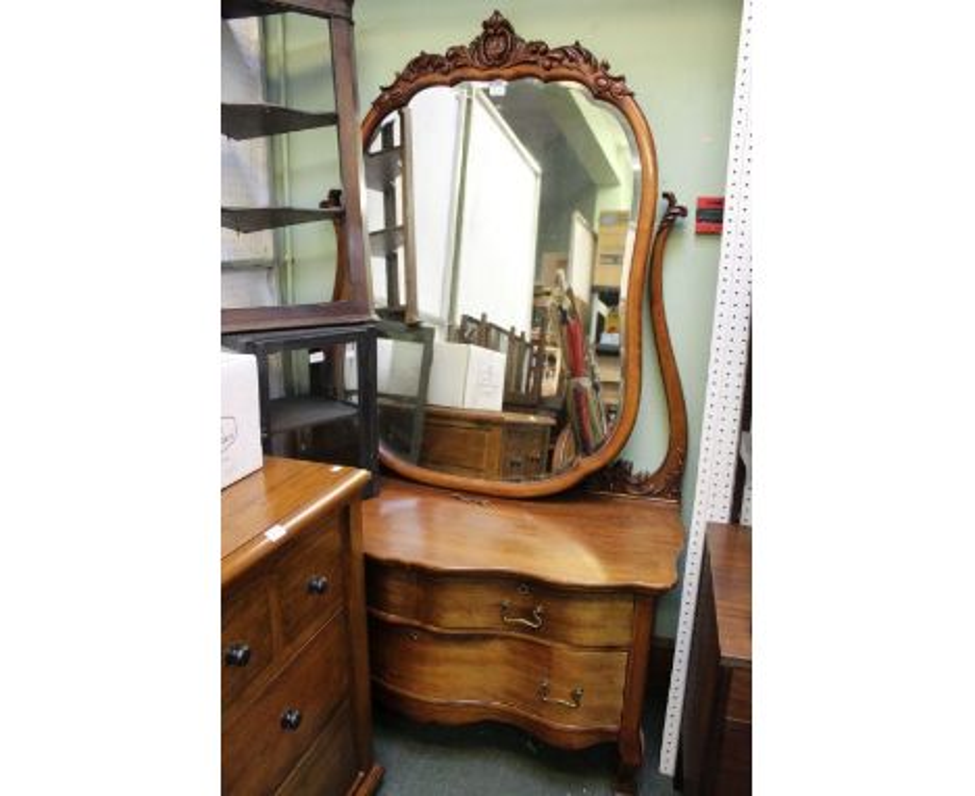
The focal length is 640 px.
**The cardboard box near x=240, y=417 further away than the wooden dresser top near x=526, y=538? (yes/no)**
no

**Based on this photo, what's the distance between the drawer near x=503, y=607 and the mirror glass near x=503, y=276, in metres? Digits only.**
0.87

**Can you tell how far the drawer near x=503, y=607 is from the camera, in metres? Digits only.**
1.54

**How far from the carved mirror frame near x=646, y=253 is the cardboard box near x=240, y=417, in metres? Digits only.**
1.06

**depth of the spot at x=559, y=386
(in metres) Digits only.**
1.77

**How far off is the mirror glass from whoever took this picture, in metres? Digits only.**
1.76

